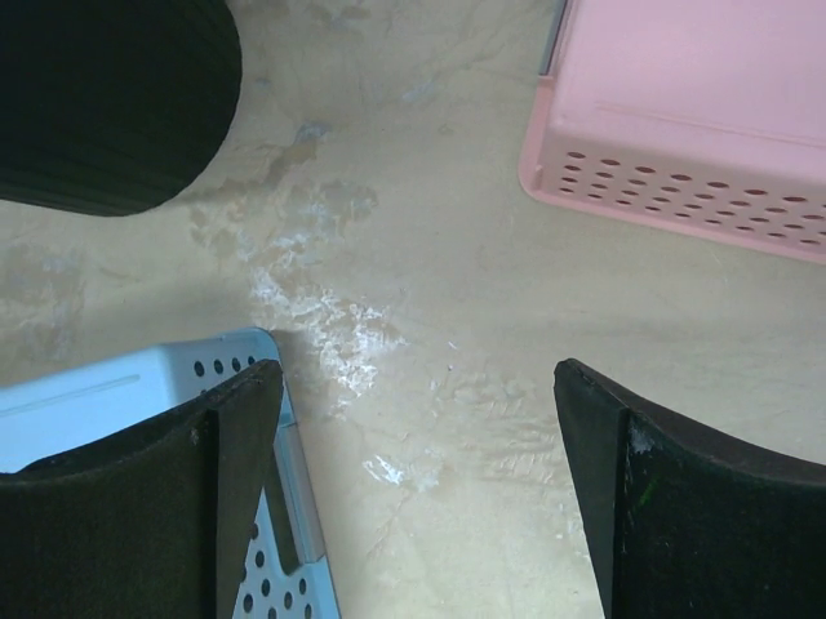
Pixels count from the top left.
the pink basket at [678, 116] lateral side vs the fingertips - right
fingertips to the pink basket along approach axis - 4.0 inches
